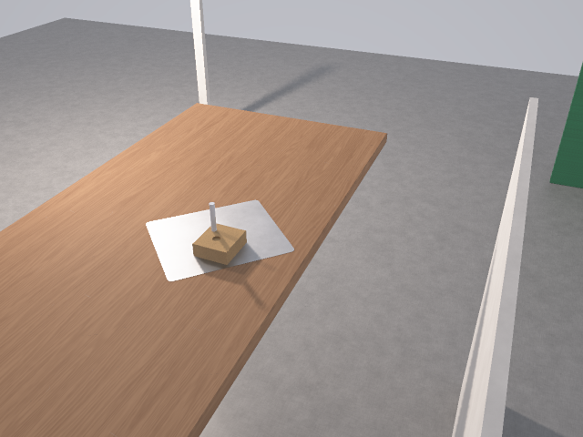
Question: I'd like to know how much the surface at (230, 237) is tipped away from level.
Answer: Approximately 0 deg

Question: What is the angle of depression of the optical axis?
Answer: Approximately 32 deg

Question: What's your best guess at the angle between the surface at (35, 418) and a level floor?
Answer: Approximately 0 deg

